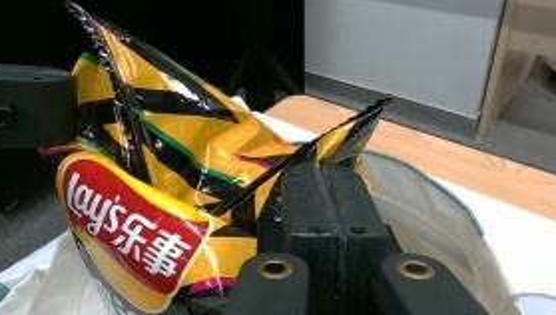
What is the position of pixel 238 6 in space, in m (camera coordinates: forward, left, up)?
(1.460, 0.133, 0.501)

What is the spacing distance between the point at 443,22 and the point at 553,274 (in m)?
1.20

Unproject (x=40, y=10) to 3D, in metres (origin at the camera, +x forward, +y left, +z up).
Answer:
(1.090, 0.594, 0.366)

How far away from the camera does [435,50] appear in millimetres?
1429

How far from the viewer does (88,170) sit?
142 millimetres

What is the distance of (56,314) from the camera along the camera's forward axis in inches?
10.59

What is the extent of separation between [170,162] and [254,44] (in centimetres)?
139.0

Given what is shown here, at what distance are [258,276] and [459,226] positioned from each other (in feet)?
0.60

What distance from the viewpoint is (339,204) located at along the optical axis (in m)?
0.09

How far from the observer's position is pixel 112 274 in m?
0.14

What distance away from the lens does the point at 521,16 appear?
1247 mm

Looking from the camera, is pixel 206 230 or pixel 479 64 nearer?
pixel 206 230

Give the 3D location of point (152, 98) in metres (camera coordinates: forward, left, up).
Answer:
(0.155, 0.045, 0.021)

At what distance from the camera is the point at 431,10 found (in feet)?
4.50

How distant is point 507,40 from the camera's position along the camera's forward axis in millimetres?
1289

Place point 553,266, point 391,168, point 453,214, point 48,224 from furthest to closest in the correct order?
point 48,224, point 553,266, point 391,168, point 453,214

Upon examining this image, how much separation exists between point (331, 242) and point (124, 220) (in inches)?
3.18

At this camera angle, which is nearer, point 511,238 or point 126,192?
point 126,192

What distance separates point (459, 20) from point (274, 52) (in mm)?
604

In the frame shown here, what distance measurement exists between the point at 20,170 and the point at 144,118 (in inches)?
52.07

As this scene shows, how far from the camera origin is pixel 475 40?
1337 mm

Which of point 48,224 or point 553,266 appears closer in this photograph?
point 553,266

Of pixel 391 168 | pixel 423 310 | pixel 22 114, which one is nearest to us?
pixel 423 310
